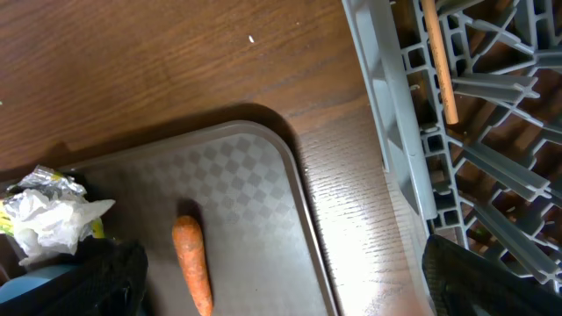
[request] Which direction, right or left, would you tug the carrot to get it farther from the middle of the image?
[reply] Left.
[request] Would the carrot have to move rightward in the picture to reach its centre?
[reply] Yes.
